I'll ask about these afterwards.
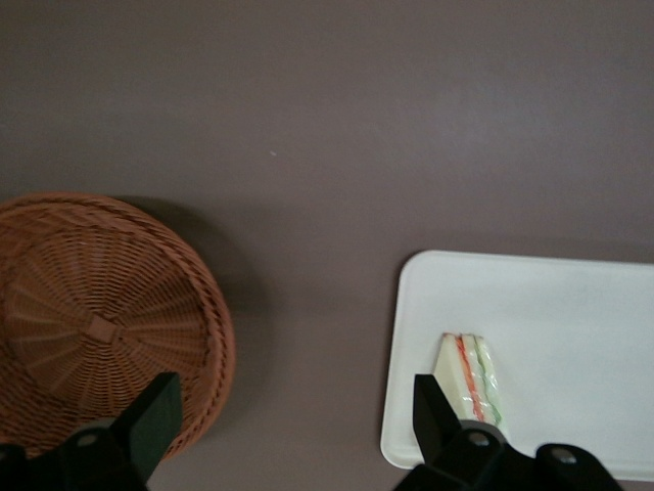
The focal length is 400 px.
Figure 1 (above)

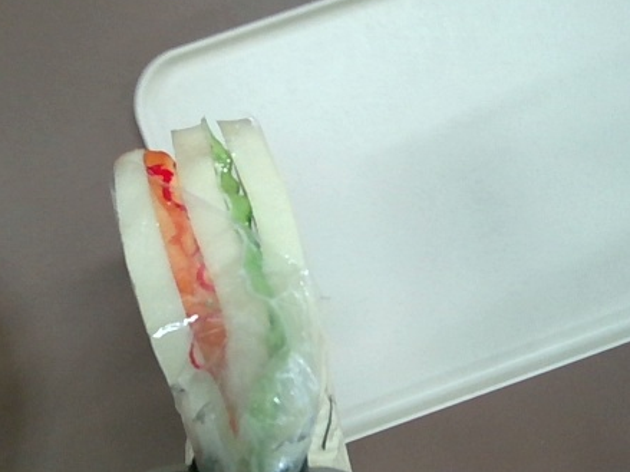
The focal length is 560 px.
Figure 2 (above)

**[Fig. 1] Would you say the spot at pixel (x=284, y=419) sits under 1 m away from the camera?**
Yes.

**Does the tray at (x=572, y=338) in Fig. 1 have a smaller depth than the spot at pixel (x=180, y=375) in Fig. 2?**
No.

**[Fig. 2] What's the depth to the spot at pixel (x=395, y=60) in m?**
About 0.347 m.

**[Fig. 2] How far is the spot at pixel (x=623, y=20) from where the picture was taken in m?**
About 0.359 m.

